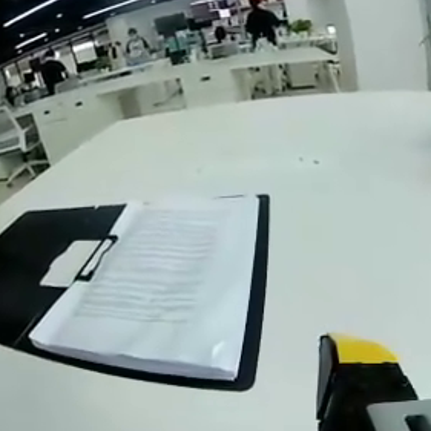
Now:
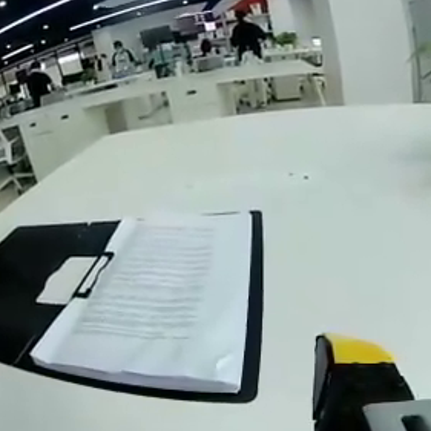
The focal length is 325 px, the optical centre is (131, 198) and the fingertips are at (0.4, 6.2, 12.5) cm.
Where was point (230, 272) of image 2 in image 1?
[234, 255]
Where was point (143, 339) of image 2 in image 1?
[142, 323]
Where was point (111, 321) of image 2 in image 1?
[111, 304]
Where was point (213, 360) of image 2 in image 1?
[211, 345]
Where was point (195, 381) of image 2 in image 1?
[192, 366]
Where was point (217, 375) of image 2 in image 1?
[213, 360]
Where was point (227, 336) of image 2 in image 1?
[227, 321]
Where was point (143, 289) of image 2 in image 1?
[145, 272]
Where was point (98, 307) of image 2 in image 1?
[100, 290]
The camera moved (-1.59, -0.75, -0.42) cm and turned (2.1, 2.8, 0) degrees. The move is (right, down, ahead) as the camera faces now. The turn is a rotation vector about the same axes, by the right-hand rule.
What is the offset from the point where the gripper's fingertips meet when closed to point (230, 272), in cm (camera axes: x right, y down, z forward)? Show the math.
Same point in image 1: (234, 255)
Lens distortion: small
Without the rotation = (234, 255) rotated by (-2.1, -2.8, 0) degrees = (217, 266)
Shift in x = 217 - 230 = -13 px
Pixels from centre = 217 - 131 = 86 px
Depth = (focal length × move right - pixels from centre × move ahead) / shift = (325 × (-1.59) - 86 × (-0.42)) / (-13) = (-516.75 - (-36.12)) / (-13) = -480.63 / (-13) = 37.0 cm
Right of the camera ≈ 12.0 cm
Down from the camera ≈ 8.8 cm
From the fingertips = (right, down, depth) - fingertips = (12.0, 8.8, 37.0) - (0.4, 6.2, 12.5) = (11.6, 2.6, 24.5) cm
Would the fingertips close on that exact spot? no
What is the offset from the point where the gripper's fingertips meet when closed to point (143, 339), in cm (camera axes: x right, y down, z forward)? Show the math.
Same point in image 1: (142, 323)
Lens distortion: large, but it has little effect on this depth
Without the rotation = (142, 323) rotated by (-2.1, -2.8, 0) degrees = (126, 337)
Shift in x = 126 - 143 = -17 px
Pixels from centre = 126 - 131 = -5 px
Depth = (focal length × move right - pixels from centre × move ahead) / shift = (325 × (-1.59) - (-5) × (-0.42)) / (-17) = (-516.75 - 2.1) / (-17) = -518.85 / (-17) = 30.5 cm
Right of the camera ≈ 1.2 cm
Down from the camera ≈ 14.2 cm
From the fingertips = (right, down, depth) - fingertips = (1.2, 14.2, 30.5) - (0.4, 6.2, 12.5) = (0.8, 8.0, 18.0) cm
Would the fingertips close on that exact spot? no
